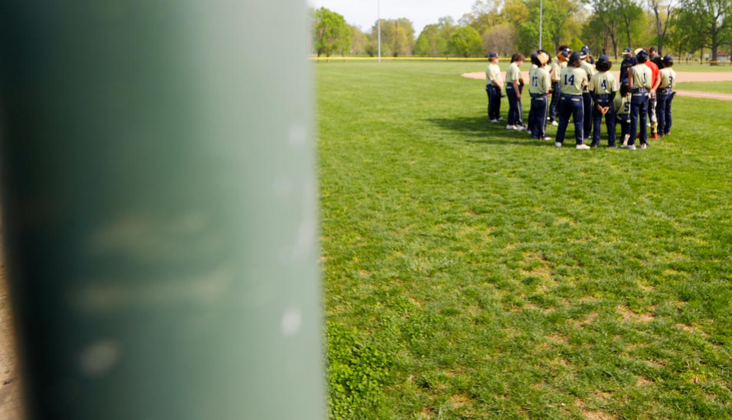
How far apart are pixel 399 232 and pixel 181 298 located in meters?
7.31

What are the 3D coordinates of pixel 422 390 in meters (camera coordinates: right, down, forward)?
(0.41, 1.30, 4.31)

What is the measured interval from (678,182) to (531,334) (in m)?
6.42

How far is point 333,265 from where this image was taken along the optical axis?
6699 millimetres

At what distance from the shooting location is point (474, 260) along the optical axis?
6750 millimetres

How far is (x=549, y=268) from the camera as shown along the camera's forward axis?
6.49 m

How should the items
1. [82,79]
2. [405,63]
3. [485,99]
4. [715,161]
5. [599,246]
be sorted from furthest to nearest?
[405,63], [485,99], [715,161], [599,246], [82,79]

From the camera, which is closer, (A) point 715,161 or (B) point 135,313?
(B) point 135,313

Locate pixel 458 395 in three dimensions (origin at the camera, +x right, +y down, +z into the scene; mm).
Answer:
(657, 1322, 4246)

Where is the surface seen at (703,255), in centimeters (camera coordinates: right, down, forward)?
(382, 51, 675)

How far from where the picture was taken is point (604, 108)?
12.2 meters

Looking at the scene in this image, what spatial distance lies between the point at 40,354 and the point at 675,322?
5659mm

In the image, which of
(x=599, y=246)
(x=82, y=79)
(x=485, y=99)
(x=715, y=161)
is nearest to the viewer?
(x=82, y=79)

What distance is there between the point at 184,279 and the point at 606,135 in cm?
1528

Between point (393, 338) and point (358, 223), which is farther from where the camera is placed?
point (358, 223)

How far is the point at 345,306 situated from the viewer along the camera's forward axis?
564cm

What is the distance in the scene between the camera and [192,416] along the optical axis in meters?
0.53

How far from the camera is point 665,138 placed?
46.0ft

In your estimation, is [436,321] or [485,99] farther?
[485,99]

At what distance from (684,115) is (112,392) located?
20.1 meters

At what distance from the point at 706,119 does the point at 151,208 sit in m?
19.2

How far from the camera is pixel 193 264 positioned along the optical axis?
49cm

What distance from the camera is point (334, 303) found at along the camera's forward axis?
5.73 m
